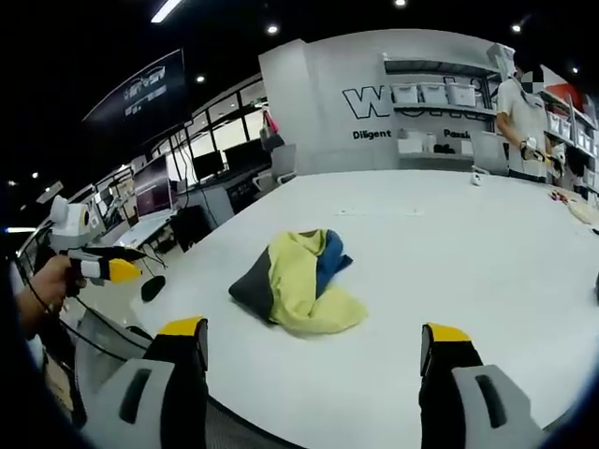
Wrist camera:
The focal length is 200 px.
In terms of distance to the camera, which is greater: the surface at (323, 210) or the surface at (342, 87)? The surface at (342, 87)
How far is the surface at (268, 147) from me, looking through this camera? 251.3 centimetres
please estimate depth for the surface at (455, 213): 47.7 centimetres
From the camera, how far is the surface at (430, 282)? 29.4 centimetres
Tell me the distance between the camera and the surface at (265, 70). 209.7 centimetres
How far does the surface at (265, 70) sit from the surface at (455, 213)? 304.7 centimetres
